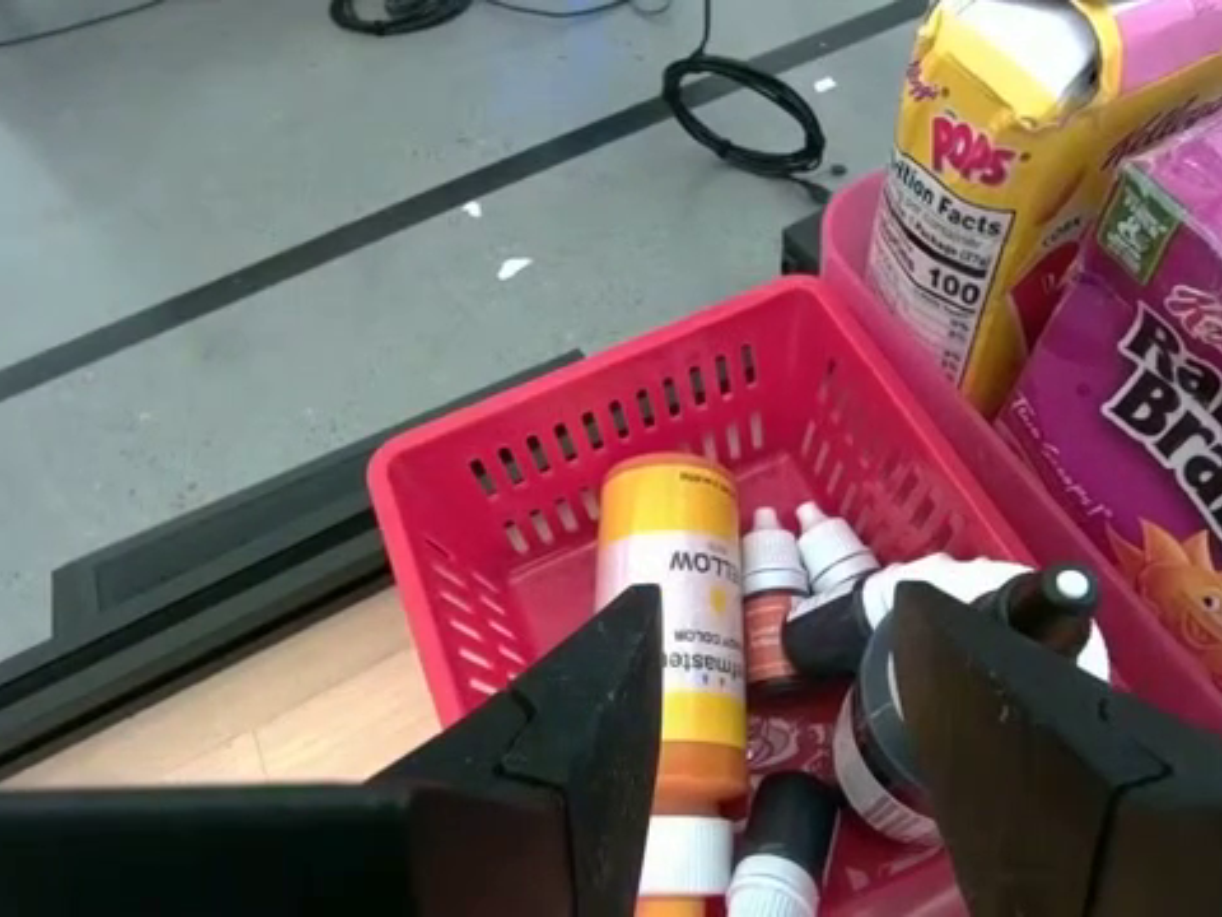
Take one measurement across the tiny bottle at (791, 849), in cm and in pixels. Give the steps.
Actual span ≈ 1.6 cm
Endpoints: (745, 839), (827, 858)
Span in the image = √((827 − 745)² + (858 − 839)²) = 84 px
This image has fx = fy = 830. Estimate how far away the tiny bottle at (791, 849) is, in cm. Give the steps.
Depth = focal length × actual span / span in the image = 830 × 1.6 / 84 = 15.8 cm
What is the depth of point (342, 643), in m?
0.214
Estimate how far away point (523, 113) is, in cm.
155.3
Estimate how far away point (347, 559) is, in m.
0.209
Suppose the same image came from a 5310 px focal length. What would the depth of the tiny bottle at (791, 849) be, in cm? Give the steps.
Depth = focal length × actual span / span in the image = 5310 × 1.6 / 84 = 101.1 cm
